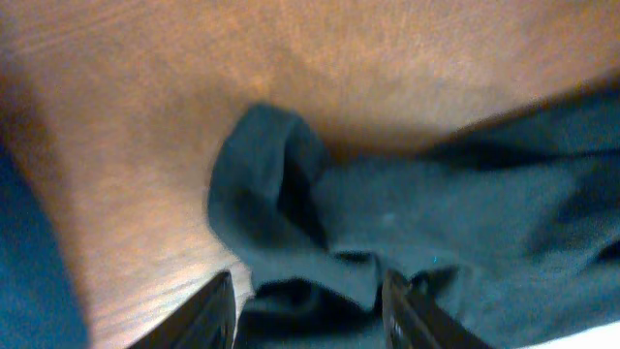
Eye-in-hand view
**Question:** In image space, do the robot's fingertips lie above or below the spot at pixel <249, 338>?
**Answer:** above

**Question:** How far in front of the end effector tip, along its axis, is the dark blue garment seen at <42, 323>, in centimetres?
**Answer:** 4.1 cm

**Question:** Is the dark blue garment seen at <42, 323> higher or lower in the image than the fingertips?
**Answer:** lower

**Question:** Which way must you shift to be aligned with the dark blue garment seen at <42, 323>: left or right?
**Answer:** left

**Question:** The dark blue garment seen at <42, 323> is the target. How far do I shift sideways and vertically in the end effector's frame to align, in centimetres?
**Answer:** left: 14.0 cm / down: 7.0 cm

